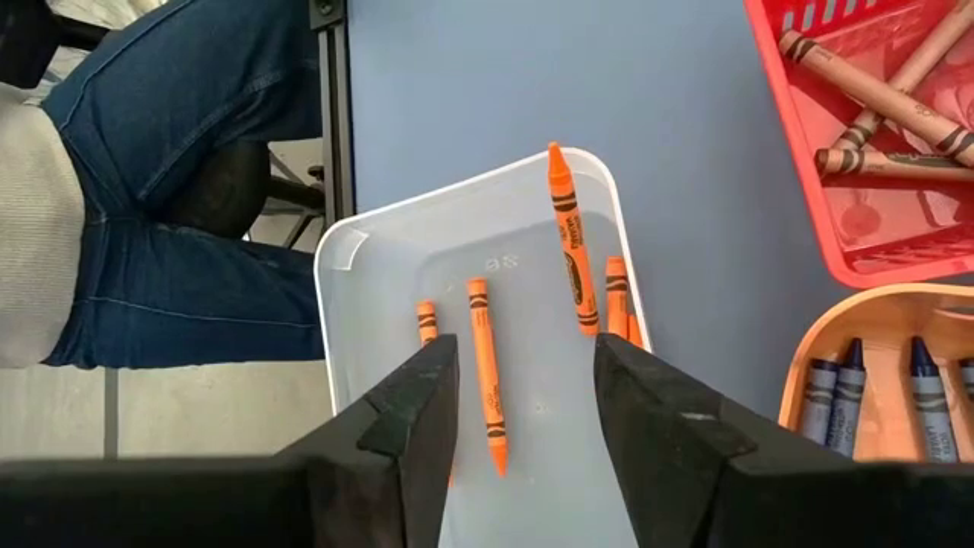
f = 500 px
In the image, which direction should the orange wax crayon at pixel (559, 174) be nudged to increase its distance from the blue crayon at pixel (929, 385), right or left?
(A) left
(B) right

(A)

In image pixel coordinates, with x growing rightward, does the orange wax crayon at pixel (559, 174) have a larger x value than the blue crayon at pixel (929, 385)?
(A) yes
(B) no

(B)

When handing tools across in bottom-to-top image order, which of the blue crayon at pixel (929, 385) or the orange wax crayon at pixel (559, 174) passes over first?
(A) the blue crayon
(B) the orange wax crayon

(A)

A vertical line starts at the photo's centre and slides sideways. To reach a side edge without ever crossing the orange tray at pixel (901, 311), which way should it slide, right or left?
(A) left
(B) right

(A)

